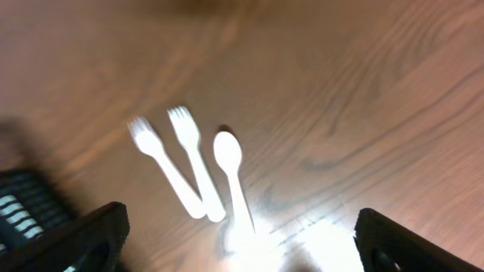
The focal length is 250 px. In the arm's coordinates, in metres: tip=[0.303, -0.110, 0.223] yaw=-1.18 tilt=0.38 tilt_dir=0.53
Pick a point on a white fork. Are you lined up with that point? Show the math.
White fork: at (147, 140)
Going straight down, the gripper lands at: (250, 151)
Offset right in the image ≈ -0.140 m
Offset up in the image ≈ 0.014 m
Image right, in the arm's axes = (cos(yaw), sin(yaw)) = (cos(-1.18), sin(-1.18)) = (0.381, -0.925)
Image up, in the arm's axes = (-sin(yaw), cos(yaw)) = (0.925, 0.381)
Move = offset right * image right + offset up * image up = -0.140 * (0.381, -0.925) + 0.014 * (0.925, 0.381) = (-0.040, 0.135) m
New position = tip + move = (0.303, -0.110) + (-0.040, 0.135) = (0.263, 0.025) m
Distance to move = sqrt((-0.040)^2 + 0.135^2) = 0.141 m
Lined up (within 0.02 m)? 0.141 >= 0.02, so no
